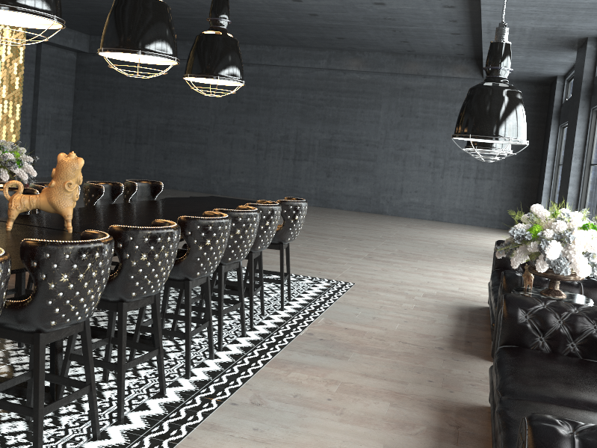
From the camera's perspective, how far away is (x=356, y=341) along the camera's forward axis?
5749 millimetres

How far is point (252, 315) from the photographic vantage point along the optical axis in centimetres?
583

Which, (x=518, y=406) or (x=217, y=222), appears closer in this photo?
(x=518, y=406)

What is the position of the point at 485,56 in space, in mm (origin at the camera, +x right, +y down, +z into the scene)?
(3812, -3415, 13358)

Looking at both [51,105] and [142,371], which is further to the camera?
[51,105]

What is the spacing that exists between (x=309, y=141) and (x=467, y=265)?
28.6 ft

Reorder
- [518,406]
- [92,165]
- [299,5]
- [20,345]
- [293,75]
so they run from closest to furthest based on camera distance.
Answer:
[518,406]
[20,345]
[299,5]
[293,75]
[92,165]

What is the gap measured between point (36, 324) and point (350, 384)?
2358 millimetres

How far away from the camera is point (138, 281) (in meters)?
3.72

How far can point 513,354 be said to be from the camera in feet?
13.3

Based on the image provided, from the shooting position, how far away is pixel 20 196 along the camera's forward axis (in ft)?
13.9

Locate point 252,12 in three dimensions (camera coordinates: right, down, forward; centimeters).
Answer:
(-98, -446, 1385)

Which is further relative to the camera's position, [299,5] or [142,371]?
[299,5]

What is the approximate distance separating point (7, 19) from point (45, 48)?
1631 centimetres

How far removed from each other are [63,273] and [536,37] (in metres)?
9.98

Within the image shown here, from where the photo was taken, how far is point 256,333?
5679 mm

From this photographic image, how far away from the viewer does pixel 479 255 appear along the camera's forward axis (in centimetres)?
1187

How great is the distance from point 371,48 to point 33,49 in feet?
31.1

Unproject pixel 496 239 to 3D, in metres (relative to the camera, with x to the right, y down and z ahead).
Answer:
(4.40, 0.35, 14.66)

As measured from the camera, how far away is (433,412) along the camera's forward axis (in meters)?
4.31

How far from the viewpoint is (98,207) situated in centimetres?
582

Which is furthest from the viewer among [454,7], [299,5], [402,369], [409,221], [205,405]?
[409,221]

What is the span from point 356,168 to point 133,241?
14.8 metres
